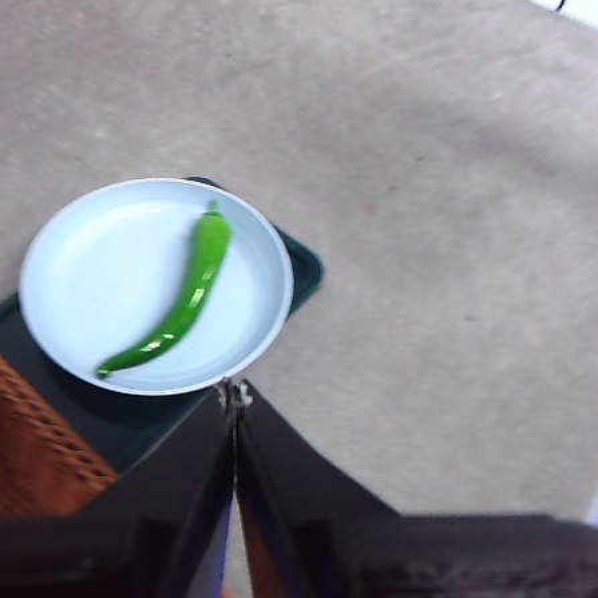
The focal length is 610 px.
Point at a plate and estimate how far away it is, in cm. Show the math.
Position in the image: (105, 266)
Edge pixels: (21, 295), (292, 277)
Size in pixels = √((292 − 21)² + (295 − 277)²) = 272 px
Physical size ≈ 20.4 cm
Depth = focal length × physical size ÷ size in pixels = 610 × 20.4 ÷ 272 = 45.8 cm
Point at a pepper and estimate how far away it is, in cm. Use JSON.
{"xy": [212, 230], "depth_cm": 49.5}
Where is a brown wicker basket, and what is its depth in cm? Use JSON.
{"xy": [24, 464], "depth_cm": 37.6}
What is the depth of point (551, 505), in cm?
40.1
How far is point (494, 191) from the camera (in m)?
0.574
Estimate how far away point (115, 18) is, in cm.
70.9
